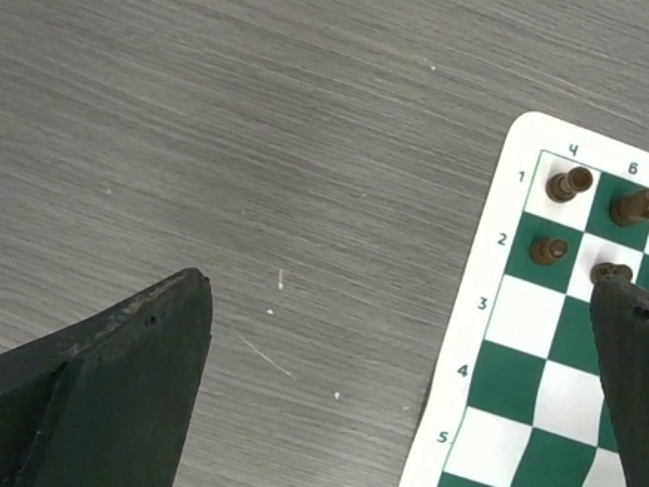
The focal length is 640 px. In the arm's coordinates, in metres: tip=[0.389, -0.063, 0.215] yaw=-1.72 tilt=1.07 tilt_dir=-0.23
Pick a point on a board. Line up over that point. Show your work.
Board: at (513, 478)
Where the gripper would land: (347, 311)
Error right in the picture ≈ 0.089 m
Error up in the picture ≈ -0.087 m
Picture right, in the arm's axes = (cos(yaw), sin(yaw)) = (cos(-1.72), sin(-1.72)) = (-0.149, -0.989)
Picture up, in the arm's axes = (-sin(yaw), cos(yaw)) = (0.989, -0.149)
Move = error right × picture right + error up × picture up = 0.089 × (-0.149, -0.989) + (-0.087) × (0.989, -0.149) = (-0.099, -0.075) m
New position = tip + move = (0.389, -0.063) + (-0.099, -0.075) = (0.290, -0.138) m
Length of the move = √((-0.099)² + (-0.075)²) = 0.124 m
Lined up before the move (within 0.02 m)? 0.124 ≥ 0.02, so no
